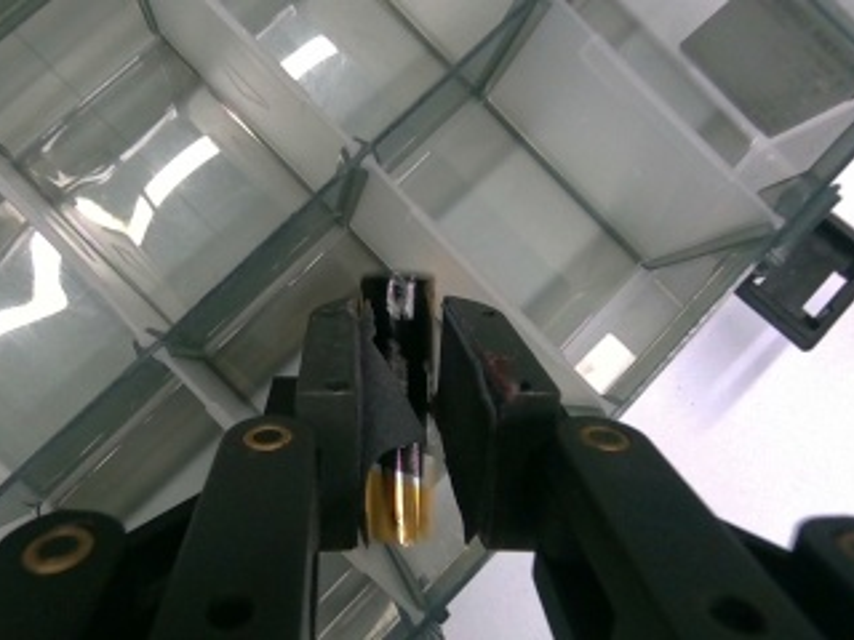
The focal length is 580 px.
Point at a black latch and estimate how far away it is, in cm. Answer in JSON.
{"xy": [804, 289], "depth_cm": 12.3}
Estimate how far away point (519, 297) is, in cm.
14.3
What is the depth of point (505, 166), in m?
0.146
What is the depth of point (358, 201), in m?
0.118
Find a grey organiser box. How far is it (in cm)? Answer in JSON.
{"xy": [78, 220], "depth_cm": 13.4}
